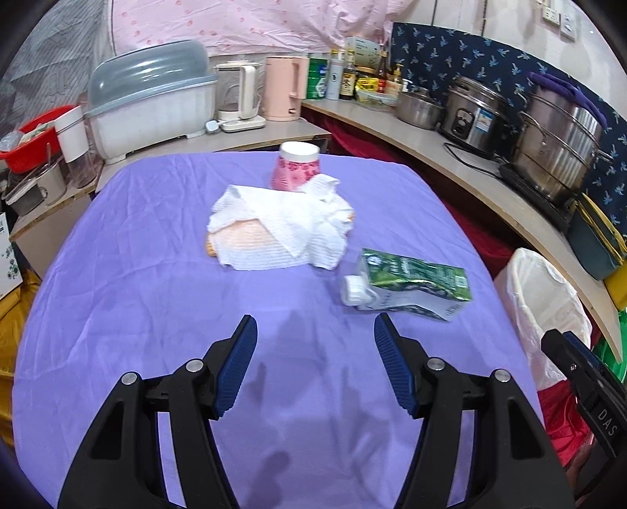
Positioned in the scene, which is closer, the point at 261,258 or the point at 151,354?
the point at 151,354

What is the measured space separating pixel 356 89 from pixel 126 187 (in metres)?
0.98

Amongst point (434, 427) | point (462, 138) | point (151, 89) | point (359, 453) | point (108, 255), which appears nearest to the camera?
point (434, 427)

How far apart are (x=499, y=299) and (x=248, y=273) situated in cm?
34.2

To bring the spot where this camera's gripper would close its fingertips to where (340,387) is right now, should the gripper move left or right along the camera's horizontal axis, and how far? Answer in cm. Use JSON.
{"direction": "right", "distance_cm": 2.2}

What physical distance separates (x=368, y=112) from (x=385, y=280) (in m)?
0.79

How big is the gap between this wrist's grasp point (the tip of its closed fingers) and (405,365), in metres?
0.06

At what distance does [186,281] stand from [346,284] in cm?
16.3

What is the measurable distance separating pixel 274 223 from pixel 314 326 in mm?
118

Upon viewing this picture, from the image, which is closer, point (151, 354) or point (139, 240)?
point (151, 354)

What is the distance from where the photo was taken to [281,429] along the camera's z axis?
14.8 centimetres

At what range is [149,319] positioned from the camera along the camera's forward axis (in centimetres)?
18.8

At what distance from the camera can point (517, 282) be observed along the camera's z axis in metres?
0.26

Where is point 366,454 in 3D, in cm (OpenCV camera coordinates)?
(4.1, 15.8, 13.8)

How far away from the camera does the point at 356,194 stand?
39.0 centimetres

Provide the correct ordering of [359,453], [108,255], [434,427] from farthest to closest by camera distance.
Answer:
[108,255] → [359,453] → [434,427]

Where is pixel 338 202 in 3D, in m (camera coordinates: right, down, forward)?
(0.028, -0.060, 0.274)

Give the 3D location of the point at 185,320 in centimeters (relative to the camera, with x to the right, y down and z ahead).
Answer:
(-12.1, 6.3, 19.7)

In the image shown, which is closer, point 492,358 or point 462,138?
point 492,358

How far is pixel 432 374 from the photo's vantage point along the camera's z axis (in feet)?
0.22

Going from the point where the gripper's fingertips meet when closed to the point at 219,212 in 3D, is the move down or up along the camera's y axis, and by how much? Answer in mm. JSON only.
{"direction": "up", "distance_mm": 83}

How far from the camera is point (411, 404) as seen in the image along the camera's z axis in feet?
0.20

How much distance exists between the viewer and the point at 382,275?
0.674 feet

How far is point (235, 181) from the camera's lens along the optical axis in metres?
0.37

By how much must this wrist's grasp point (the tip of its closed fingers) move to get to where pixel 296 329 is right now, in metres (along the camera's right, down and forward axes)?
(-0.016, 0.034, 0.081)

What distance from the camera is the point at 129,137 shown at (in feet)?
1.47

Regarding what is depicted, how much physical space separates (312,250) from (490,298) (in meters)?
0.26
